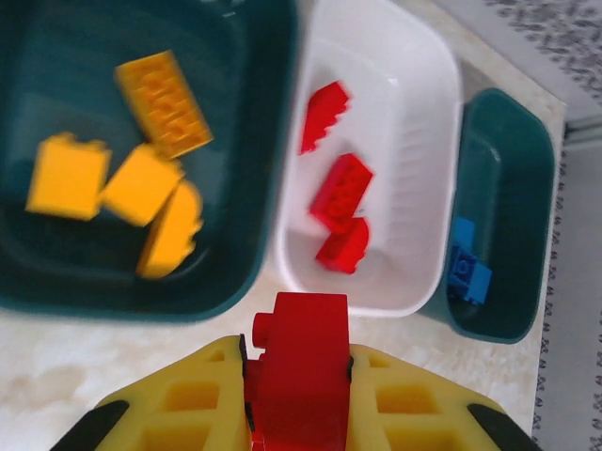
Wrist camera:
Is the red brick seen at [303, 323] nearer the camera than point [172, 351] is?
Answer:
yes
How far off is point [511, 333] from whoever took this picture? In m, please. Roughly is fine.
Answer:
0.38 meters
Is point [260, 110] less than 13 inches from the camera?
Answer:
yes
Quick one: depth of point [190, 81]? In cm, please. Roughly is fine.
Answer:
27 centimeters
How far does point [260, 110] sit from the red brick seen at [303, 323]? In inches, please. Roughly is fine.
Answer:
8 inches
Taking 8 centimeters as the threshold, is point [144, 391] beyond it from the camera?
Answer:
no
